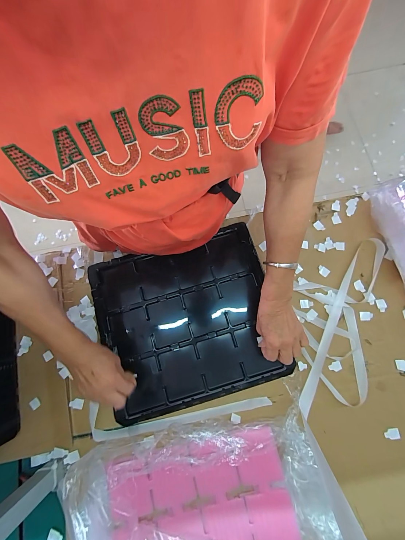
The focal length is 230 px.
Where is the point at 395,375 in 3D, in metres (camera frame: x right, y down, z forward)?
(0.392, 0.213, 0.471)

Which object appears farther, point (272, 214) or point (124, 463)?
point (124, 463)

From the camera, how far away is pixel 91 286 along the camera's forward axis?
51.3 centimetres

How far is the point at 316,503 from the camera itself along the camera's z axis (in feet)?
1.310

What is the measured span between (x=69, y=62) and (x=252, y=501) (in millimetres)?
639

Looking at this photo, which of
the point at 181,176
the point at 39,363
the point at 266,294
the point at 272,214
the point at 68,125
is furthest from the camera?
the point at 39,363

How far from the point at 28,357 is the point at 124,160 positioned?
0.491 m

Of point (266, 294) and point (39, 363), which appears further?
point (39, 363)

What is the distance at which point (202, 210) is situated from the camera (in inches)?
14.12

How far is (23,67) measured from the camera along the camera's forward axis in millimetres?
134

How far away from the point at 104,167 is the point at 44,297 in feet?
0.828

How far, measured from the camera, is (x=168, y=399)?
0.461 meters

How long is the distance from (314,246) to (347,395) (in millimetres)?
313

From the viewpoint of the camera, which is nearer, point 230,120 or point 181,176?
point 230,120

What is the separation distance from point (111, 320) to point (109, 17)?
46.9 cm

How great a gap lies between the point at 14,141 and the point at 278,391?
0.535 m

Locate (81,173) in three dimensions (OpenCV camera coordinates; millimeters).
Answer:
(-99, -79, 189)

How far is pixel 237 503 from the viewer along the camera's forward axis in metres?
0.426

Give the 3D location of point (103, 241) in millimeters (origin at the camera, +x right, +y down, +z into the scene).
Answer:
(-185, -54, 437)

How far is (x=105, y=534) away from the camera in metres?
0.395

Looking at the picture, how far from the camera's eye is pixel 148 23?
13.9 cm

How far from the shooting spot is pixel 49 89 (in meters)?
0.146

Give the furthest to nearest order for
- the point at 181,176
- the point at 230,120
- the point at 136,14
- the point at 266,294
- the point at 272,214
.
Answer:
1. the point at 266,294
2. the point at 272,214
3. the point at 181,176
4. the point at 230,120
5. the point at 136,14
